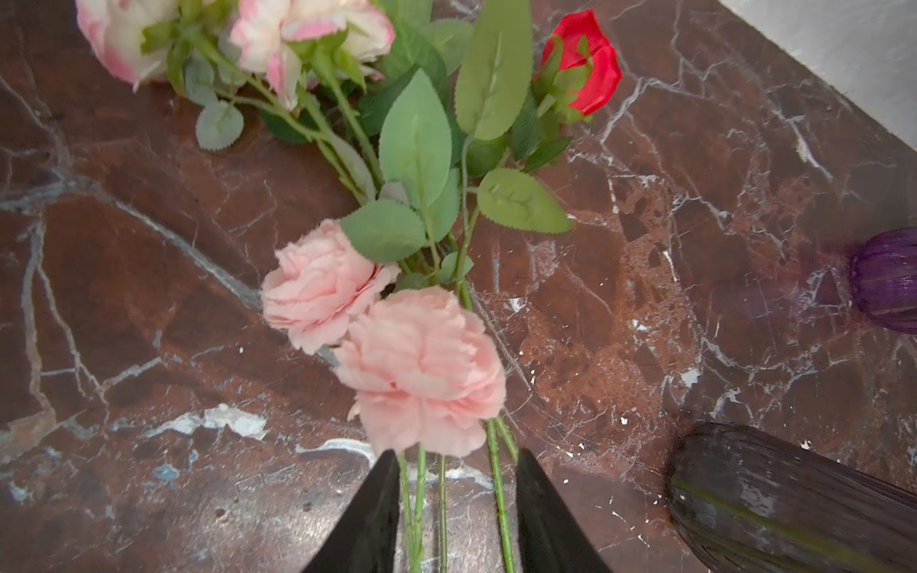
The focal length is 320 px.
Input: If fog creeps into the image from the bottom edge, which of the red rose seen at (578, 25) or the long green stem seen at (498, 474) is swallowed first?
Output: The long green stem.
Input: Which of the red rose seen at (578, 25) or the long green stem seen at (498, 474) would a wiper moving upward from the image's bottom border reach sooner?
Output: The long green stem.
